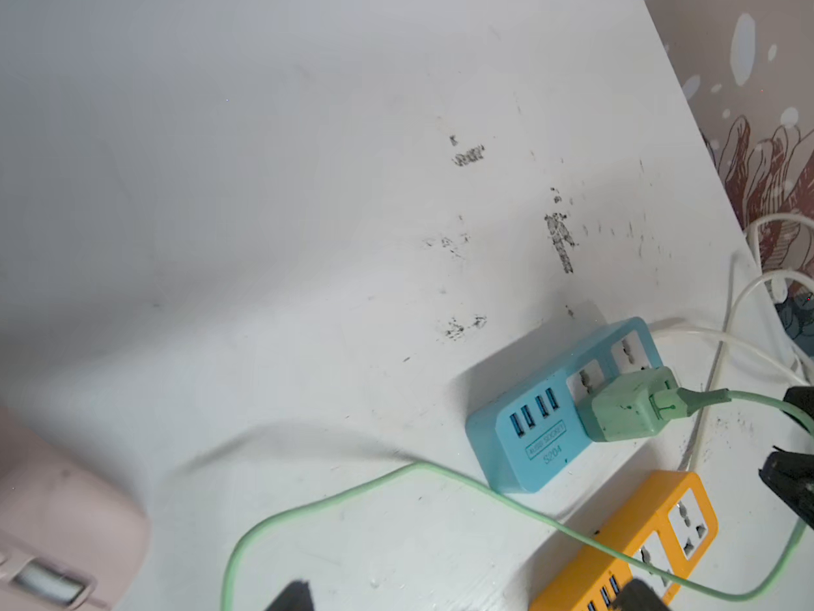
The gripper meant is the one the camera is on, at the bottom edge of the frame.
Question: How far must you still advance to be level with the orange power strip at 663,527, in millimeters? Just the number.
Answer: 150

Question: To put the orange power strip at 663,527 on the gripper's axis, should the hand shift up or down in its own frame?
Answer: down

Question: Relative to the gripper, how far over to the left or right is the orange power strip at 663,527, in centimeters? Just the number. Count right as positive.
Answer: 13.4

